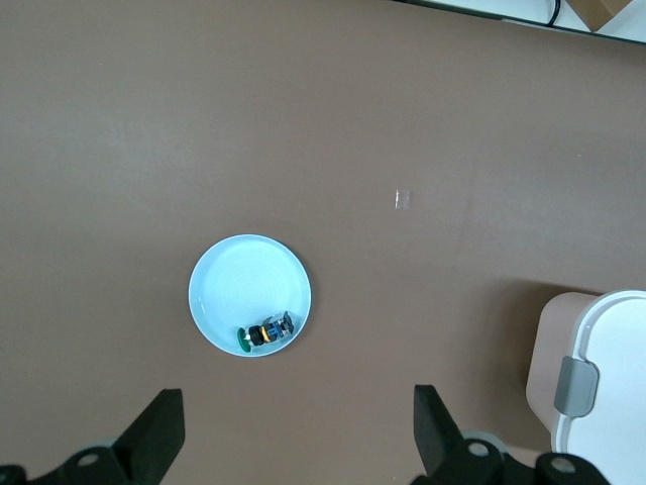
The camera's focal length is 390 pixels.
What is the distance between the camera and the point at (196, 367) (centimeters)?
61.2 cm
What is the distance between the camera and the point at (134, 342) (centimeters)?
61.5 cm
What is the distance between the camera and the point at (499, 67) (centimeters)?
56.9 cm
What is the distance between the camera and the point at (159, 137) (centimeters)?
59.6 cm
What is the distance between the camera and the point at (156, 78) (centimeters)?
59.2 cm
What is the distance between the camera and the point at (372, 160) (centimeters)?
58.4 cm
What's the camera's distance to the point at (39, 410) (centimeters)?
62.7 cm
What's the as-the-crow-flies distance from the point at (372, 160) to the point at (159, 137) (centimeters)?
32.7 cm
